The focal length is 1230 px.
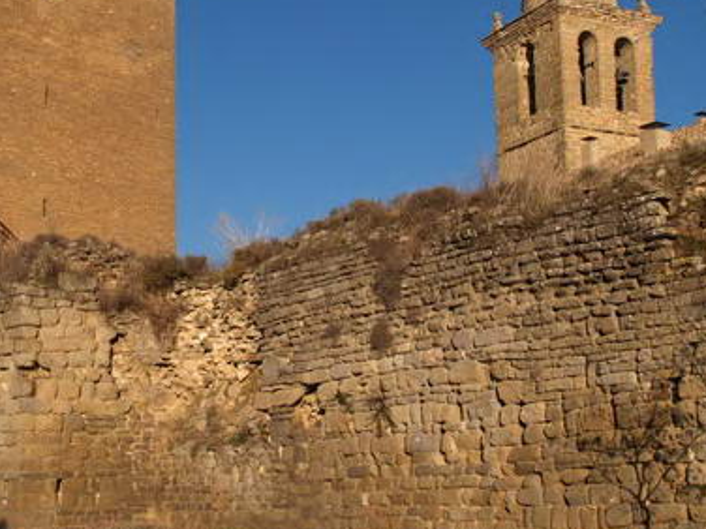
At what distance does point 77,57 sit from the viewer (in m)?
26.9

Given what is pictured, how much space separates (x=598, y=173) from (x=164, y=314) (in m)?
5.42

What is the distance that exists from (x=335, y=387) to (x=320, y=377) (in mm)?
250

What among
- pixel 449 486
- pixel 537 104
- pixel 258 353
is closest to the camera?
pixel 449 486

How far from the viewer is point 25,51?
85.2ft

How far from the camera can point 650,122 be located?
38288mm

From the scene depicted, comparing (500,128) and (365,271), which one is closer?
(365,271)

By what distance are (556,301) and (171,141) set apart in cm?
1996

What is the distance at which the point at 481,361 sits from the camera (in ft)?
33.1

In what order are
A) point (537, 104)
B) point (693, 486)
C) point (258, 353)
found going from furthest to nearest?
point (537, 104)
point (258, 353)
point (693, 486)

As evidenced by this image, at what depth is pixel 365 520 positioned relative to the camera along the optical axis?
35.7ft

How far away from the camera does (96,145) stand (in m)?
26.9

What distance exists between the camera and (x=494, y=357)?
997cm

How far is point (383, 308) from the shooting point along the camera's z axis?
11.1 m

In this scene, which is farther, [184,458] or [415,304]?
[184,458]

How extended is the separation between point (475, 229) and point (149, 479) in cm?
475

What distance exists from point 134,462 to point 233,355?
1523 millimetres

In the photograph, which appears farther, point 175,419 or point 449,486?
point 175,419

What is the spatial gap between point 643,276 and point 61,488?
6.51 metres

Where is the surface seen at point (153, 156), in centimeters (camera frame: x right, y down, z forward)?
(-457, -246, 2793)

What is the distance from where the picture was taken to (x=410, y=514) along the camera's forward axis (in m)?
10.5

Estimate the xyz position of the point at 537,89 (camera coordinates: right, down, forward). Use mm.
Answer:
(5790, -5510, 38820)

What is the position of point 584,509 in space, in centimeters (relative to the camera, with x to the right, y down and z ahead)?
(167, 176, 908)
